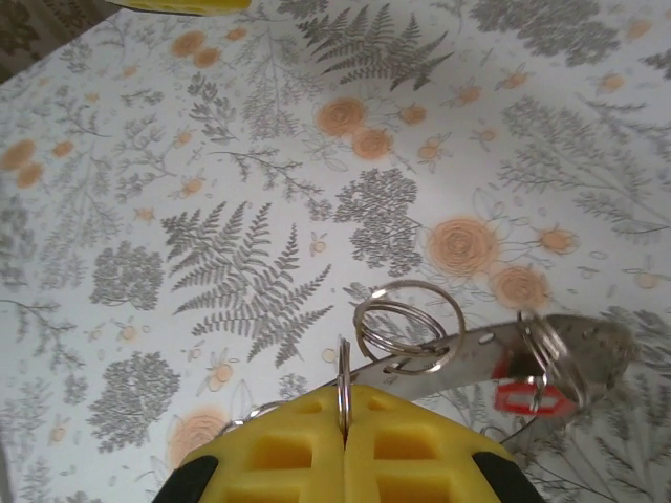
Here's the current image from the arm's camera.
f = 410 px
Give me the range from the camera to pixel (308, 196). -> 297 mm
Check whether the distance from the camera to pixel (482, 145) is below 200 mm. Return a boolean. -> False
Is the distance from the camera to pixel (413, 266) greater than the distance to pixel (582, 61)? Return a boolean. -> False
